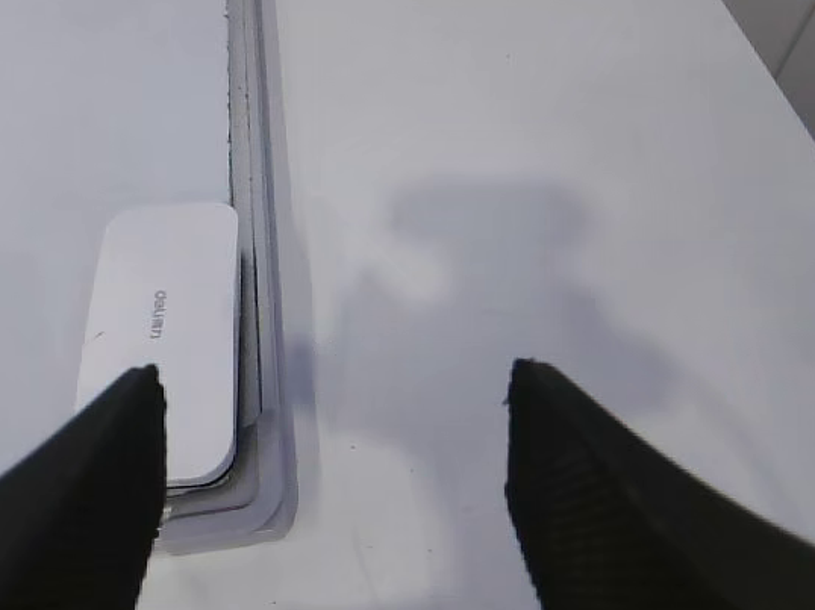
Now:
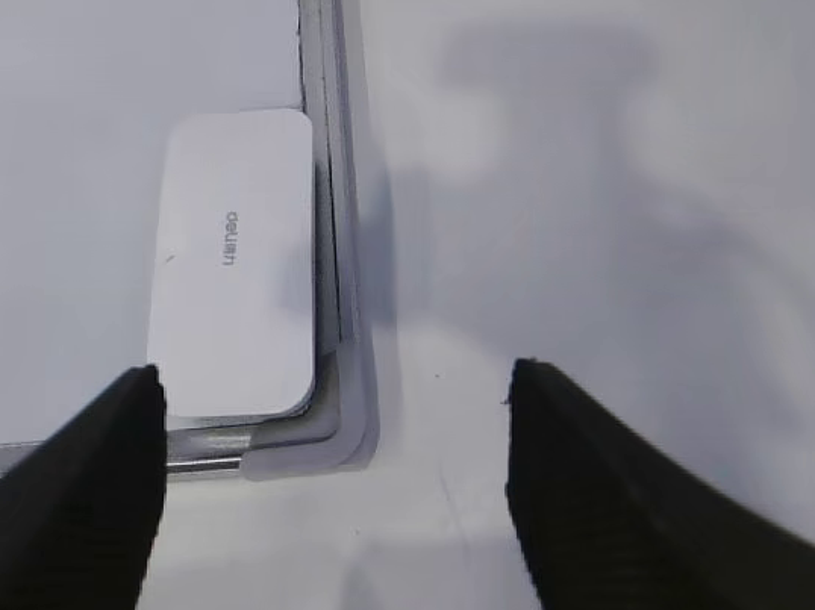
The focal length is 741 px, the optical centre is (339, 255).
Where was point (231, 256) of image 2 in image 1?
[158, 330]
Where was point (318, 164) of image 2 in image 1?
[244, 253]
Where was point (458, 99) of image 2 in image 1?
[372, 199]
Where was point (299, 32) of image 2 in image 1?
[229, 140]
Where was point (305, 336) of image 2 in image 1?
[226, 404]
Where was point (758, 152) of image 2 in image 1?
[631, 245]
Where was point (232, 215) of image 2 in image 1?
[160, 293]
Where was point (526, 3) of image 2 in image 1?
[430, 121]
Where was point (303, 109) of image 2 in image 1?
[231, 205]
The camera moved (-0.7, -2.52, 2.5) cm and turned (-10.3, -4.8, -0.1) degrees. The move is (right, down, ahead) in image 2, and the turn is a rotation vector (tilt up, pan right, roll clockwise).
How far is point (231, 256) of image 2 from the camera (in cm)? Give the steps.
Match in image 1: (158, 330)
Lens distortion: small
Corrected for the turn = (158, 330) rotated by (10.3, 4.8, 0.1) degrees = (223, 196)
Shift in y = 196 − 256 = -60 px
Pixels from centre = 196 − 255 = -59 px
Depth = (focal length × move down − pixels from centre × move ahead) / shift = (741 × (-2.52) − (-59) × 2.5) / (-60) = (-1867.32 − (-147.5)) / (-60) = -1719.82 / (-60) = 28.7 cm
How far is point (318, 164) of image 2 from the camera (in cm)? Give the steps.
Match in image 1: (244, 253)
Lens distortion: small
Corrected for the turn = (244, 253) rotated by (10.3, 4.8, 0.1) degrees = (306, 119)
Shift in y = 119 − 164 = -45 px
Pixels from centre = 119 − 255 = -136 px
Depth = (focal length × move down − pixels from centre × move ahead) / shift = (741 × (-2.52) − (-136) × 2.5) / (-45) = (-1867.32 − (-340)) / (-45) = -1527.32 / (-45) = 33.9 cm
